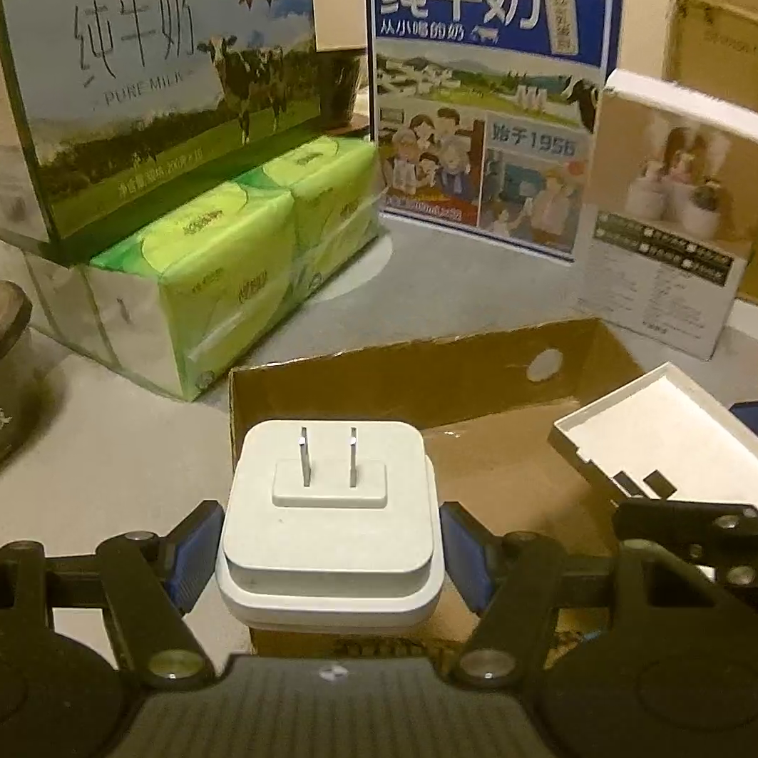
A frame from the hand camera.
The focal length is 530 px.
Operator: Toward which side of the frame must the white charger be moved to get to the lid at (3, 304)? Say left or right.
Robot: left
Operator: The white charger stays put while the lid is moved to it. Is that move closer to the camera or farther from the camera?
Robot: closer
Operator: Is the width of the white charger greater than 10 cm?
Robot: no
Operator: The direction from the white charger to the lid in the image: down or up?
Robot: up
